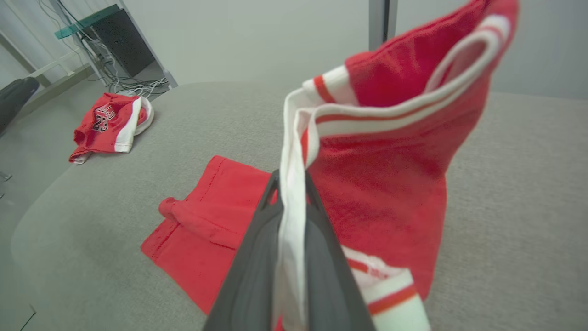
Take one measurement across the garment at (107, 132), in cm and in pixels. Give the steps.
Actual size ≈ 15.1 cm
Endpoints: (84, 162), (136, 96)
Size in the image = √((136 − 84)² + (162 − 96)²) = 84 px
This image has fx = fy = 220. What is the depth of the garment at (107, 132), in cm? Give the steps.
Depth = focal length × actual size / size in the image = 220 × 15.1 / 84 = 39.5 cm
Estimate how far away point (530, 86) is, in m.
0.495
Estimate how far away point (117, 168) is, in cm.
34.7
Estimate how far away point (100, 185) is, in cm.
32.8
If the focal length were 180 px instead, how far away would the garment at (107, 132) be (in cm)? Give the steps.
Depth = focal length × actual size / size in the image = 180 × 15.1 / 84 = 32.4 cm
